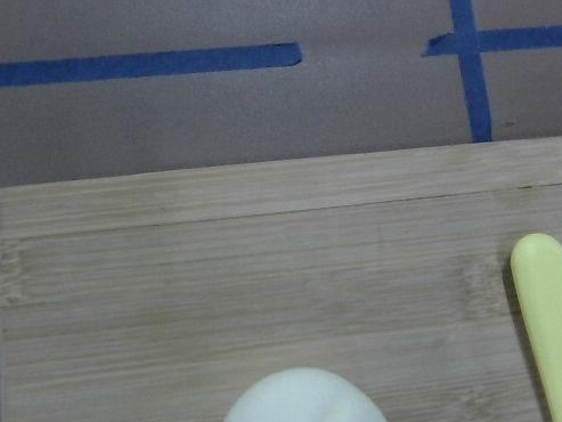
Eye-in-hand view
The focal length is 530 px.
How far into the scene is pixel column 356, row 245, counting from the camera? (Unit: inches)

Depth: 7.5in.

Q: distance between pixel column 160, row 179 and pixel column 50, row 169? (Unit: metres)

Close to 0.045m.

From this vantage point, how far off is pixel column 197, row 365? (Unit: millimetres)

About 177mm.

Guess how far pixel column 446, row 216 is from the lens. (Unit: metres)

The camera is 0.195m from pixel column 446, row 216.

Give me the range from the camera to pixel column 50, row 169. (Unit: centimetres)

That's 19.7cm.

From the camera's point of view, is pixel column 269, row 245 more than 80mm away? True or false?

true

